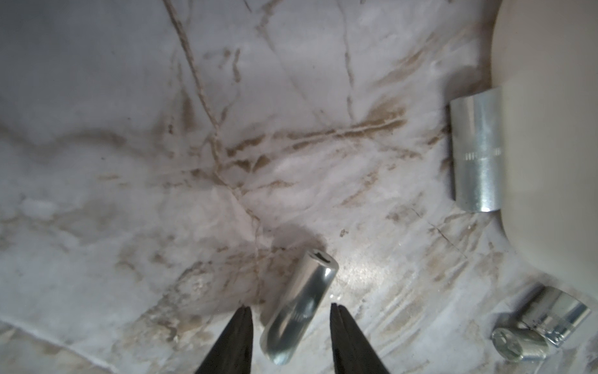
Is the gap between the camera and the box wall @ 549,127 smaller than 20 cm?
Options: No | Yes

Yes

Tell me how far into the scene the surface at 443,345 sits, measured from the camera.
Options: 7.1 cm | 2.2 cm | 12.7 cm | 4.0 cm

12.7 cm

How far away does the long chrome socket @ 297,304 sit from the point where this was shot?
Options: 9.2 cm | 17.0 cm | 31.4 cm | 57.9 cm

9.2 cm

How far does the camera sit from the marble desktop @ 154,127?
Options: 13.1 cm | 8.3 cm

8.3 cm

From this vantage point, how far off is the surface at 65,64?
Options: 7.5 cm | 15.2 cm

7.5 cm

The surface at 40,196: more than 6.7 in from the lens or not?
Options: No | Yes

No

